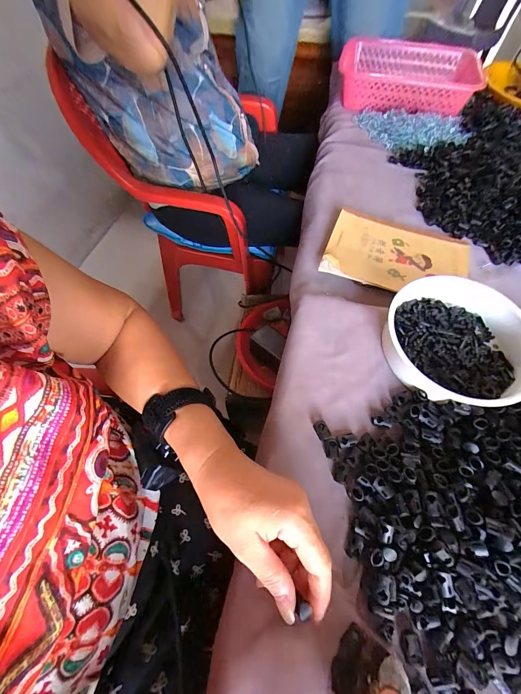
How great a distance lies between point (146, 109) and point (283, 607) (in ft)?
2.280

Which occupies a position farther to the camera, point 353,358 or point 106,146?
point 106,146

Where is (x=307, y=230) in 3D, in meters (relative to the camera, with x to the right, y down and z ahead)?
(0.079, -0.199, 0.493)

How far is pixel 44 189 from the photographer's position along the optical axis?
3.501ft

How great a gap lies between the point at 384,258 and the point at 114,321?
38.1cm

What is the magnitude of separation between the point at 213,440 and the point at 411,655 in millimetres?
228

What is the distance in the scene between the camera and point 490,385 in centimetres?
32.7

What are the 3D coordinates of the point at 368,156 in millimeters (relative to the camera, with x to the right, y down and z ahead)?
(216, -380, 578)

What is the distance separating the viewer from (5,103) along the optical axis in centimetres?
86.3

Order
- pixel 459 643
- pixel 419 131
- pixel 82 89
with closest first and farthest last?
pixel 459 643 → pixel 82 89 → pixel 419 131

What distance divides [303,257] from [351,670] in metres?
0.467

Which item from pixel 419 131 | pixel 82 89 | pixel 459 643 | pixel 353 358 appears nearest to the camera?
pixel 459 643

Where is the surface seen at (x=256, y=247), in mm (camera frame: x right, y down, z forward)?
(-10, -237, 688)

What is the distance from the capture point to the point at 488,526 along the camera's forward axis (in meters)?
0.249

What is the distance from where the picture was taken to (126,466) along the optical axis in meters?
0.300

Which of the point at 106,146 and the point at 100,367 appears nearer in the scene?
the point at 100,367

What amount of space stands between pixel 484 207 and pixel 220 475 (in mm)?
574

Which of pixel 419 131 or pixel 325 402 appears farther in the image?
pixel 419 131

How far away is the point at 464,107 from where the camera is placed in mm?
611

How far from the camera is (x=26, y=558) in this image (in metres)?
0.170

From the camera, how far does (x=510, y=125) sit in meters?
0.572

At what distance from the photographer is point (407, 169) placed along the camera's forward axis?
1.830 feet

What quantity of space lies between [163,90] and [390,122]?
1.498ft
